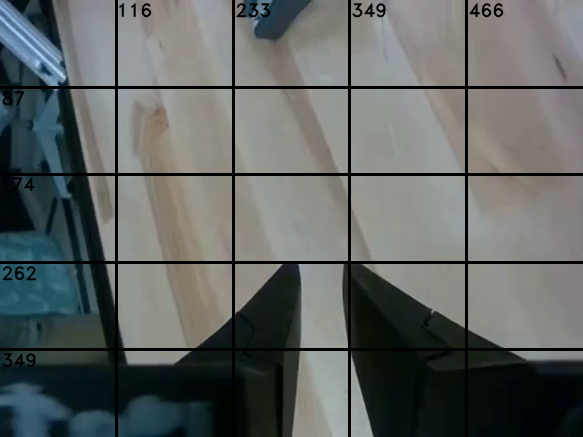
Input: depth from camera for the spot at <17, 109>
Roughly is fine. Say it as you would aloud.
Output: two hundred fifteen centimetres
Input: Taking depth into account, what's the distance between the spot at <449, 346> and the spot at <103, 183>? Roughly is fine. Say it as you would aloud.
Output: twenty-seven centimetres
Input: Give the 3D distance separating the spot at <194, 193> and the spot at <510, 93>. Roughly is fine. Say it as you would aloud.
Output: sixteen centimetres
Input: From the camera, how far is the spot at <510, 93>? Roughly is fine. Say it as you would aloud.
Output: thirteen centimetres
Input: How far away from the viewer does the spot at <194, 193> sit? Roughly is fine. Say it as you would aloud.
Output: twenty-two centimetres
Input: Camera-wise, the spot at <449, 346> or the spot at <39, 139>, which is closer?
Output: the spot at <449, 346>
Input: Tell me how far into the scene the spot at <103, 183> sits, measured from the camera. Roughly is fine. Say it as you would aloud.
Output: twenty-eight centimetres
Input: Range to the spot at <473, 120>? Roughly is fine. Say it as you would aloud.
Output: thirteen centimetres
